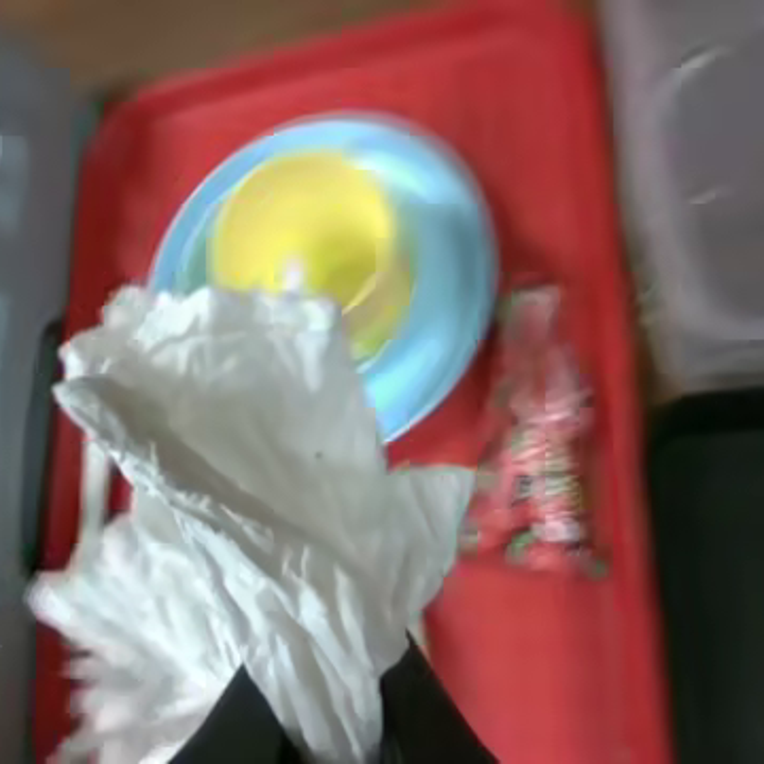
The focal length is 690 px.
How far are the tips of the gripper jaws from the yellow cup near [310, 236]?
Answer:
204 millimeters
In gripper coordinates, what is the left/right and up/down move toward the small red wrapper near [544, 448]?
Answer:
89 millimeters right, 79 millimeters down
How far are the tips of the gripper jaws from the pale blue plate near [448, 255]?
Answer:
255 millimeters
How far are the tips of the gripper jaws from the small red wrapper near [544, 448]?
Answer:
221 millimeters
